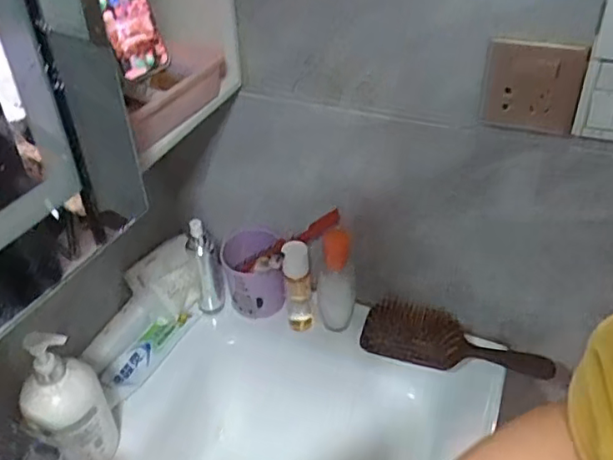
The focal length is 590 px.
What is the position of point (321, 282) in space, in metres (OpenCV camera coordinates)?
(0.020, 0.068, 0.772)

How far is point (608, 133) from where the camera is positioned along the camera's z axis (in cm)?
55.7

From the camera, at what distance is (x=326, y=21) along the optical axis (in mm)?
658

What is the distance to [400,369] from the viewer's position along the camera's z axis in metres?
0.753

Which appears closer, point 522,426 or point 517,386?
point 522,426

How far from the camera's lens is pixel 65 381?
600mm

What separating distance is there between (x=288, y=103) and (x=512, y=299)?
375 mm

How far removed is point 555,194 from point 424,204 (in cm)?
14.6

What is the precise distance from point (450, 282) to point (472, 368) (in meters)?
0.109

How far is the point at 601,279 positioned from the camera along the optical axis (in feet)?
2.287

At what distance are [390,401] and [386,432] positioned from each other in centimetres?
3.9

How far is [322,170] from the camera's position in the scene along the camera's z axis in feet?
2.383

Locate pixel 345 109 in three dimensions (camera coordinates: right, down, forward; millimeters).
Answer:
(45, -137, 660)

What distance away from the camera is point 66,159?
0.703 meters

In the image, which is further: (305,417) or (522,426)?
(305,417)

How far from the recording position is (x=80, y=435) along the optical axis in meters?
0.618

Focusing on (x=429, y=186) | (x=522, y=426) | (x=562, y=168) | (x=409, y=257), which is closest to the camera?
(x=522, y=426)

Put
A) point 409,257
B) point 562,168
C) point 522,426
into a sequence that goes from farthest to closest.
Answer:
point 409,257 → point 562,168 → point 522,426

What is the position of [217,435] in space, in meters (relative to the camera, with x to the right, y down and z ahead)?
(-0.118, 0.269, 0.785)

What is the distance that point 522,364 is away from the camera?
74.8cm

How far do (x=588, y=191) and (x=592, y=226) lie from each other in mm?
55

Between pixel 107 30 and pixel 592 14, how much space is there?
481mm
